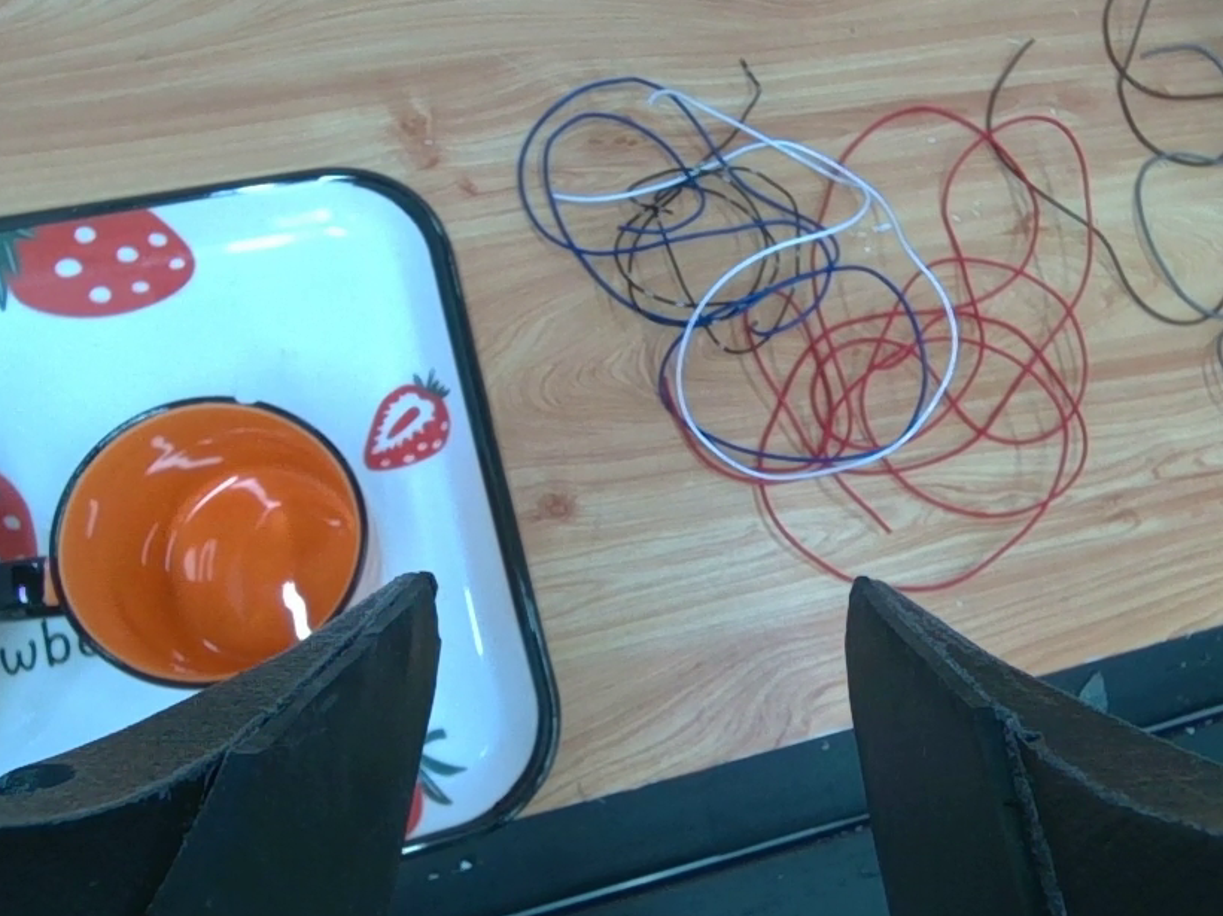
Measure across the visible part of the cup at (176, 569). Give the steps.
Actual span ≈ 8.8 cm
Opposite edges: (95, 653), (314, 429)
Apparent span = √((314 - 95)² + (653 - 429)²) = 313 px
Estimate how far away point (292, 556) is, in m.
0.363
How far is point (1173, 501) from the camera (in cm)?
44.4
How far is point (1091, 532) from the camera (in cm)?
43.4
